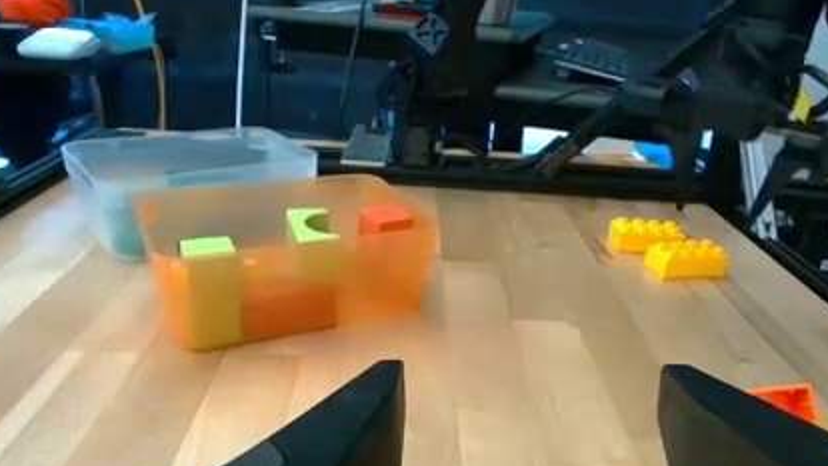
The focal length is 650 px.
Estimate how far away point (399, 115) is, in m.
0.72
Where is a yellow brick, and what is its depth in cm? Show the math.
Pixel: (633, 233)
Edges: (609, 236), (685, 236)
Apparent size = 685 − 609 = 76 px
Real size ≈ 7.0 cm
Distance = focal length × real size ÷ apparent size = 650 × 7.0 ÷ 76 = 59.9 cm
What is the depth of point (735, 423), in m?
0.08
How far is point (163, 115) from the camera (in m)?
2.55
